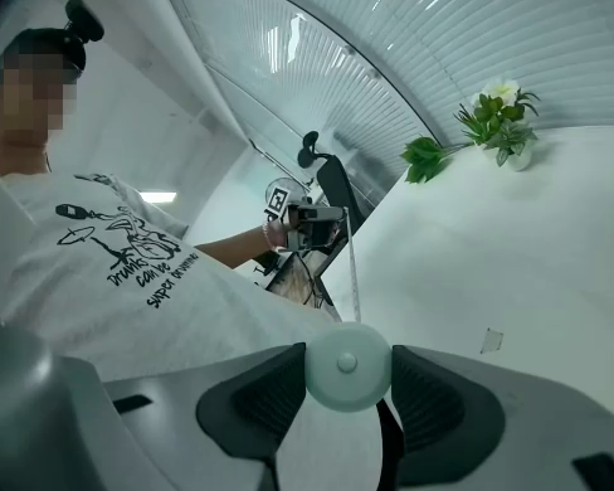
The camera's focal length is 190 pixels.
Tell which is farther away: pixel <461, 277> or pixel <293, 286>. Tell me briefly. I'd go with pixel <293, 286>.
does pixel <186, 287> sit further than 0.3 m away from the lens no
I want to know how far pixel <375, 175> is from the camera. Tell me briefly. It's roughly 1.20 m from the lens.
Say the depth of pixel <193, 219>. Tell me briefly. About 4.22 m from the camera.
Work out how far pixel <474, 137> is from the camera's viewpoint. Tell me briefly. Around 0.28 m.
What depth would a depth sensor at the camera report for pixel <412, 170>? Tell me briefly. Pixel <412, 170> sits about 0.51 m away.
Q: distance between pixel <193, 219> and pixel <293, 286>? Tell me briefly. Straight line: 2.80 m.
